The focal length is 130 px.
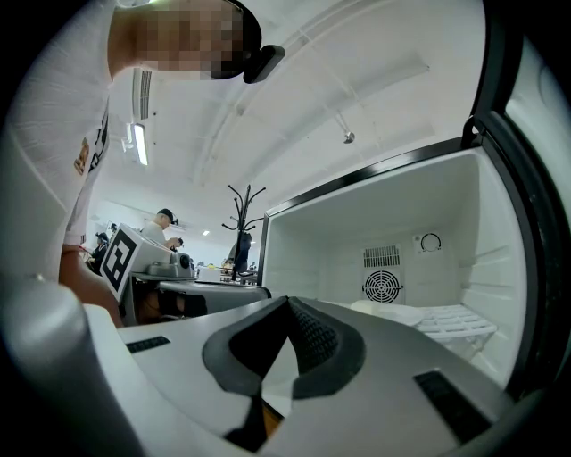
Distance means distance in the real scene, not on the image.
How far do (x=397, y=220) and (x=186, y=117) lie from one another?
3.73 m

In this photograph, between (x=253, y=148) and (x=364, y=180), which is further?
(x=253, y=148)

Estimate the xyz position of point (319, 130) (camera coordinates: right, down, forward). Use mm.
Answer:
(736, -2137, 2558)

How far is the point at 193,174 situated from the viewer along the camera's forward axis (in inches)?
139.26

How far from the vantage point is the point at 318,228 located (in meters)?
0.33

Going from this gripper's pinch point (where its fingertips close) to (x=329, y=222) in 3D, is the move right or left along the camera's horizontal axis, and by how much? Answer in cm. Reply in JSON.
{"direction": "right", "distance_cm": 10.3}

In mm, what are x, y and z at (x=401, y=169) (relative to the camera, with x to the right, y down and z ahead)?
(152, -78, 139)

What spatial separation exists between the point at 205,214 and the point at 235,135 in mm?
3353

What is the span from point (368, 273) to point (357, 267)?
34mm

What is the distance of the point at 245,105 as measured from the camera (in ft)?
6.41

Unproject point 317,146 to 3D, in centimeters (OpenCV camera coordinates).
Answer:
(74.5, -196.3, 294.9)

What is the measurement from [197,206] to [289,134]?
4070mm

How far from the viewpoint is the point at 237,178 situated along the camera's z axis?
3.96 m

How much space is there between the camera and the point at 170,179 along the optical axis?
3.54 meters

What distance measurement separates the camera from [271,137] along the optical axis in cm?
276.5

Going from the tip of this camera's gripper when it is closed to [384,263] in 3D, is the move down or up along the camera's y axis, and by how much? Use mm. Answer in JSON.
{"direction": "down", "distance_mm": 35}

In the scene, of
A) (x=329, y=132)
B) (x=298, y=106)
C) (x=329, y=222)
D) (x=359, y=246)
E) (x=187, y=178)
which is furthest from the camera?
(x=187, y=178)

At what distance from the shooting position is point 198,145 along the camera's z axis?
2675 millimetres

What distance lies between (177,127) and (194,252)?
4.20m

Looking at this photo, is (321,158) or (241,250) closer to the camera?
(241,250)

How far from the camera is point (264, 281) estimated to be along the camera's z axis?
26.5 centimetres

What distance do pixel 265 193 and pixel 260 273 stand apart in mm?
4561

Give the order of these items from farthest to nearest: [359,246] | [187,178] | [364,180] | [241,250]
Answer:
1. [187,178]
2. [241,250]
3. [359,246]
4. [364,180]

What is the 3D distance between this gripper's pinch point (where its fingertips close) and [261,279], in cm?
17.9

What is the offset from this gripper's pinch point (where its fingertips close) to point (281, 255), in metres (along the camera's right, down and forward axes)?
(-0.004, 0.011, 0.199)

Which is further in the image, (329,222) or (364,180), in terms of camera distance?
(329,222)

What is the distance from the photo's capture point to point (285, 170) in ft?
12.08
